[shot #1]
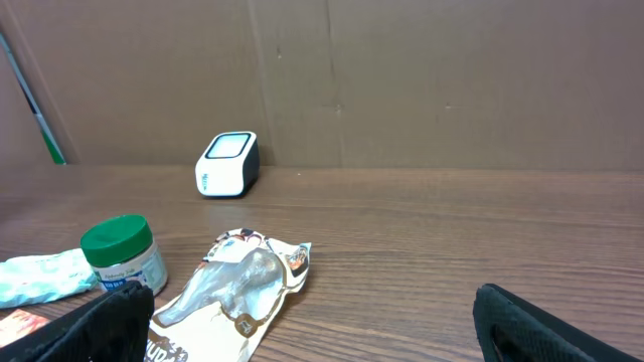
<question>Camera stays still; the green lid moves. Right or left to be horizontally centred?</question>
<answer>Right</answer>
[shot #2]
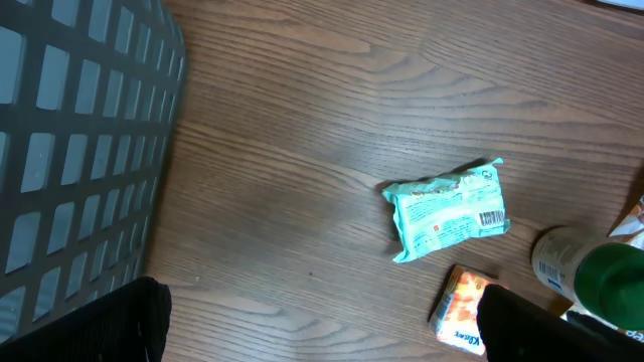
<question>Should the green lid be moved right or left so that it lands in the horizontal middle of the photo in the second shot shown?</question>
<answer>Left</answer>
